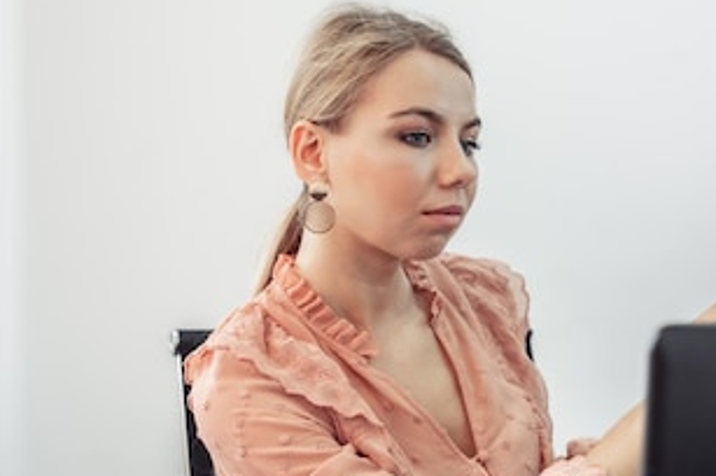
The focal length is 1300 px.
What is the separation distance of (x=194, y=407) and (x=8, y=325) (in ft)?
3.69

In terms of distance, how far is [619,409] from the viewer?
249 cm

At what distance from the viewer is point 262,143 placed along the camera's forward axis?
8.27 feet

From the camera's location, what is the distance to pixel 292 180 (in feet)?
8.25

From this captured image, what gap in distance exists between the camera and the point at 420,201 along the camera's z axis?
144 centimetres

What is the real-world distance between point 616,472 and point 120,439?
146cm

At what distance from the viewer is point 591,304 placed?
2.51 metres

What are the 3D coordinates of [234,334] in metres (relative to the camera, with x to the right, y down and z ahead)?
(-0.13, 0.10, 1.39)

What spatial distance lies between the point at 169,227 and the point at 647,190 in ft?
3.04

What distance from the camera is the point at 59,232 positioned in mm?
2493

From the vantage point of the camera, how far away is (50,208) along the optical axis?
8.19 ft

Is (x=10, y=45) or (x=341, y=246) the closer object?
(x=341, y=246)

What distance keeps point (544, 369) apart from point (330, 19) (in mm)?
1153

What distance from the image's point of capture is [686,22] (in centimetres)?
254

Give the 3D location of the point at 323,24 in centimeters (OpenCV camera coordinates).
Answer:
(-4, -25, 156)

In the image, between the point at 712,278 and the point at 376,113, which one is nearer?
the point at 376,113

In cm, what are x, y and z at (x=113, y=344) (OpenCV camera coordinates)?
(-46, 20, 248)

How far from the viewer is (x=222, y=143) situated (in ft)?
8.25

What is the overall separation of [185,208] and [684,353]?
2.03m

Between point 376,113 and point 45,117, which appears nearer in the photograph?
point 376,113

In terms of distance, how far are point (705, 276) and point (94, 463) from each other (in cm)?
122
